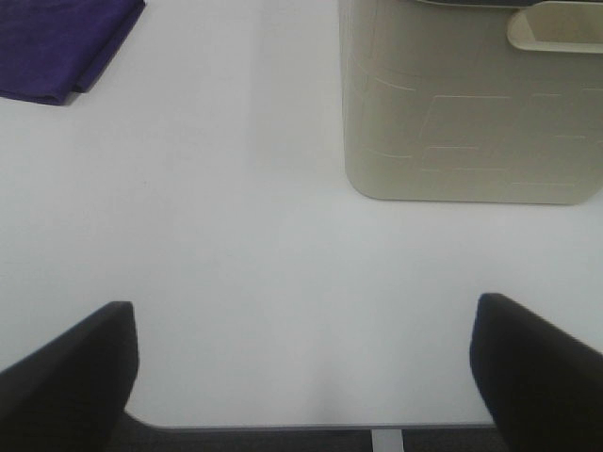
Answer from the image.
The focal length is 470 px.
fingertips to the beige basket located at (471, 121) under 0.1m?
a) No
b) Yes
a)

